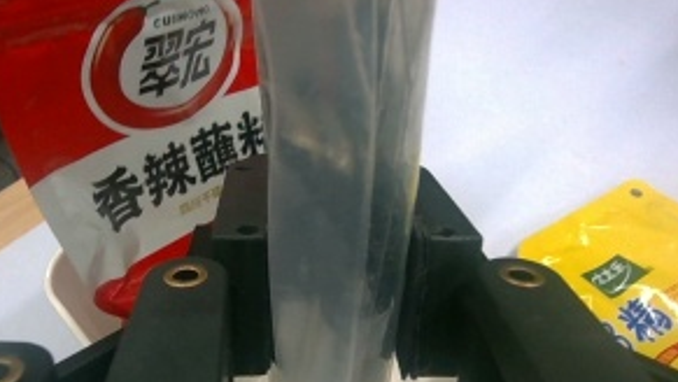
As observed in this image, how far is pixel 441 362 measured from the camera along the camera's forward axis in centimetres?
8.8

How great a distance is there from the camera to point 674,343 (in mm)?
253

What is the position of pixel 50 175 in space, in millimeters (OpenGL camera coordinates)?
(-114, 6, -190)

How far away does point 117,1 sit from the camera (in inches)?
7.36

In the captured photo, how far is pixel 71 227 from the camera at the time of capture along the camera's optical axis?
0.199 metres

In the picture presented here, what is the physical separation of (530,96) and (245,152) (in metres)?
0.261

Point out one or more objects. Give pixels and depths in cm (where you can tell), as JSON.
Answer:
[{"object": "red pouch", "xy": [136, 92], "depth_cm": 21.1}, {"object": "clear zip bag", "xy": [341, 175]}]

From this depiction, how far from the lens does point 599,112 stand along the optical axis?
1.321ft

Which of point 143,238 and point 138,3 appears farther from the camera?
point 143,238

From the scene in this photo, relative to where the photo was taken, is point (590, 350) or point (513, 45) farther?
point (513, 45)

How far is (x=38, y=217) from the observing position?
1.324ft

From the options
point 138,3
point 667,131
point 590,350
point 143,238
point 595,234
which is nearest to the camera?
point 590,350

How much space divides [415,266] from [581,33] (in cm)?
47.0

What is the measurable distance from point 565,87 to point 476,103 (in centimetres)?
7.2

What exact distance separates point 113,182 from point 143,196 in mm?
17

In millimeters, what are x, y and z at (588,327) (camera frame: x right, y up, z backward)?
(33, -18, -69)

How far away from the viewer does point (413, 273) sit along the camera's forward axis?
85mm

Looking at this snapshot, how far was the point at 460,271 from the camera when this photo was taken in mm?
84
